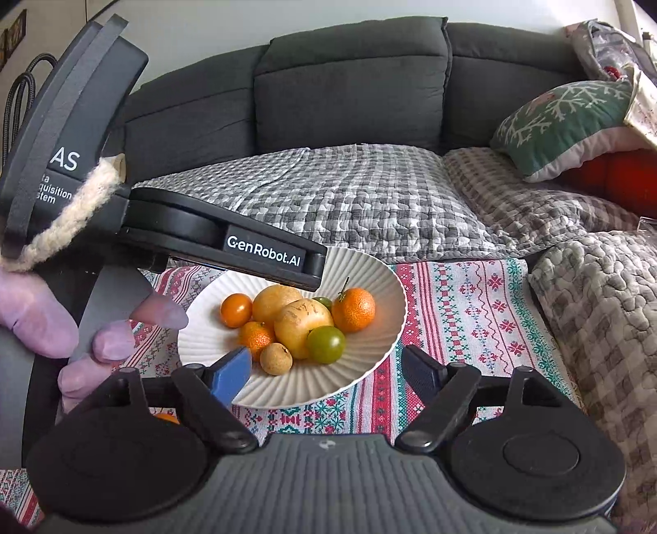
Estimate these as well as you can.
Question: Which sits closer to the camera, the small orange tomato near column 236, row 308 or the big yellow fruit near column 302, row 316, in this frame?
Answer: The big yellow fruit

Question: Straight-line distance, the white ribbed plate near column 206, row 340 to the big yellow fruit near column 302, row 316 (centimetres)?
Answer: About 10.1 cm

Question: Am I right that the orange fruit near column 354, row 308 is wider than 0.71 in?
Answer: Yes

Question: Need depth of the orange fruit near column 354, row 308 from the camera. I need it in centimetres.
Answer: About 25.0 cm

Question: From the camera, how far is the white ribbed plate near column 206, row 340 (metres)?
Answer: About 0.271 m

